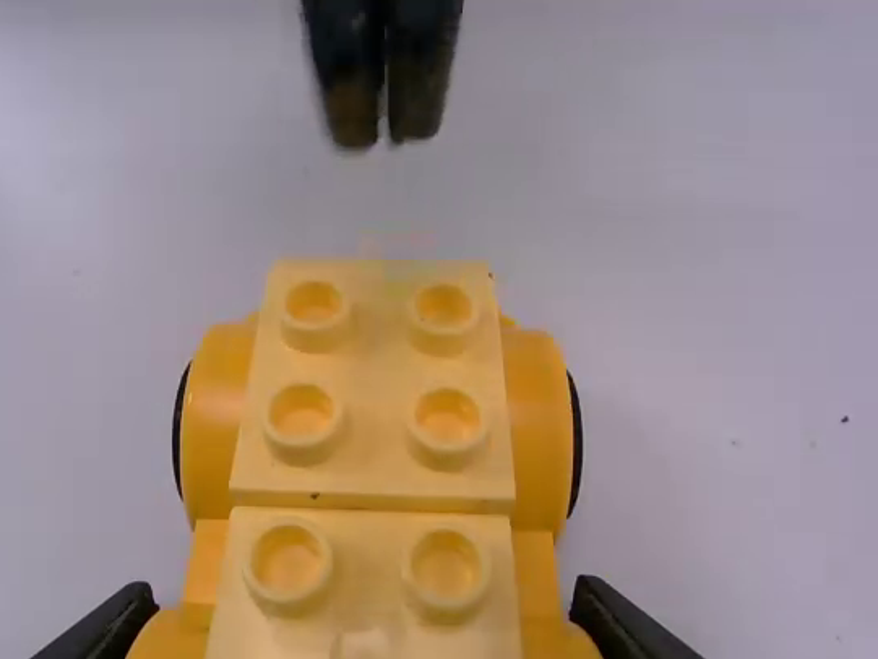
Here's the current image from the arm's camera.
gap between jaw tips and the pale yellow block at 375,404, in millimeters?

37

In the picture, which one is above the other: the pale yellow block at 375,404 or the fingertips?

the pale yellow block at 375,404

